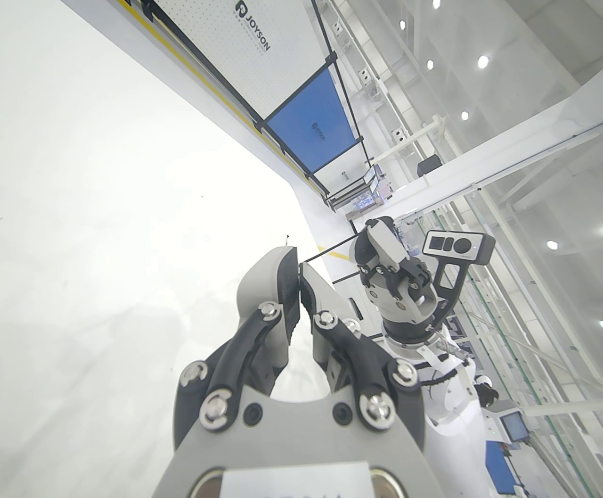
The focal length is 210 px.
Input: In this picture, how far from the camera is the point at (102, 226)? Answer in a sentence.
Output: The z-distance from the camera to the point at (102, 226) is 7.3 inches.
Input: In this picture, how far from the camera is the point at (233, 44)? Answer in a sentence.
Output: The z-distance from the camera to the point at (233, 44) is 61.2 inches.
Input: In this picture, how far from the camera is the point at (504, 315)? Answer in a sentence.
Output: The z-distance from the camera to the point at (504, 315) is 152.1 inches.
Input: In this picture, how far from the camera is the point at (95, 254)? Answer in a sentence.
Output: The z-distance from the camera to the point at (95, 254) is 6.8 inches.
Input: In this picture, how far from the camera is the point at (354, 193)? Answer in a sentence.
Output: The z-distance from the camera to the point at (354, 193) is 140.8 inches.
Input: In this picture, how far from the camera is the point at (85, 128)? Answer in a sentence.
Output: The z-distance from the camera to the point at (85, 128) is 8.1 inches.
